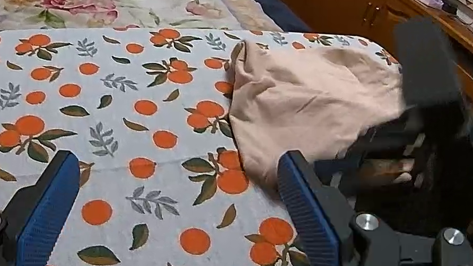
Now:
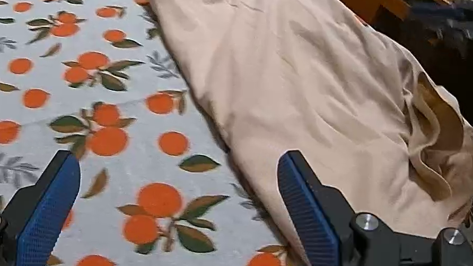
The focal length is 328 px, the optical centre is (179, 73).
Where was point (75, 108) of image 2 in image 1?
[201, 151]
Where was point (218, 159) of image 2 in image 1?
hidden
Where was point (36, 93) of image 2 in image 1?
[164, 134]
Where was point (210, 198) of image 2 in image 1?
hidden
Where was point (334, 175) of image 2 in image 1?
hidden
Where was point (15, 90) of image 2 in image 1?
[144, 130]
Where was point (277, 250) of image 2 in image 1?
out of view
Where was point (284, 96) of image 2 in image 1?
hidden
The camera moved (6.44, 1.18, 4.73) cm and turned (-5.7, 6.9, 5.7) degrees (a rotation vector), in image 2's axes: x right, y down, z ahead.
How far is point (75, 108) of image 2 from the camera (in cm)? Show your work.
Same point in image 1: (201, 151)
Lens distortion: too large to triangulate
Depth ≈ 22.3 cm
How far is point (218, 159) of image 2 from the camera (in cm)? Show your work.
Same point in image 1: hidden, so can't triangulate
Depth ≈ 21.6 cm
